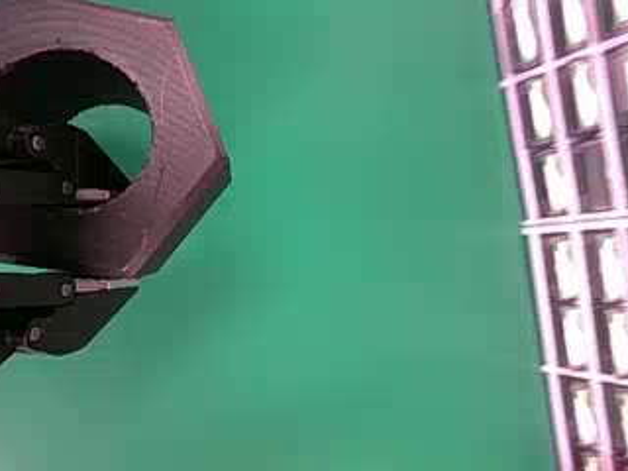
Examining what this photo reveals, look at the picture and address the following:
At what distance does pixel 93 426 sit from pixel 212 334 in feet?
0.25

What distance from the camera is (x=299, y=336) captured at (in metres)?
0.28

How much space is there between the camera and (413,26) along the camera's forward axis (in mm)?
393

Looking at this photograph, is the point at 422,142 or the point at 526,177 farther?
the point at 526,177

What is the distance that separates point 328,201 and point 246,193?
0.07m

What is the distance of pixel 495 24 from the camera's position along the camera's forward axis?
0.47 metres

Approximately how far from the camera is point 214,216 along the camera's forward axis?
0.26m

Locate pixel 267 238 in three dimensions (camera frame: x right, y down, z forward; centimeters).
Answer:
(-3.0, 0.2, 27.6)

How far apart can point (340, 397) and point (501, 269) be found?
24.5cm

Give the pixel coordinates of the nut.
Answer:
[185, 118]

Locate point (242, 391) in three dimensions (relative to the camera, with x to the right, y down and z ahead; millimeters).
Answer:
(-44, 95, 256)

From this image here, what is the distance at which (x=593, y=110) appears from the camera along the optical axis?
16.33 inches

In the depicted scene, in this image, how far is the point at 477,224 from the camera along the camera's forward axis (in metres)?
0.43

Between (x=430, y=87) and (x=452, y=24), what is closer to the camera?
(x=430, y=87)

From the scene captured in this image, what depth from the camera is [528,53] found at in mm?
452

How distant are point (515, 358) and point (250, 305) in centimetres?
33.1

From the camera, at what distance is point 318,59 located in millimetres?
317
